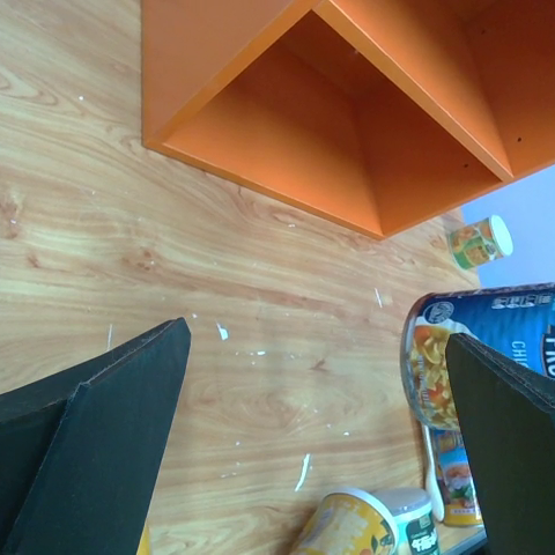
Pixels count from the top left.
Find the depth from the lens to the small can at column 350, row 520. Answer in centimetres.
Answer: 32.8 cm
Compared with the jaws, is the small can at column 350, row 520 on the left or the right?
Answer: Right
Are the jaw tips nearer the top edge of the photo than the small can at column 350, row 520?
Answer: Yes
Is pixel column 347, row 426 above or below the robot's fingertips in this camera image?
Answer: Below
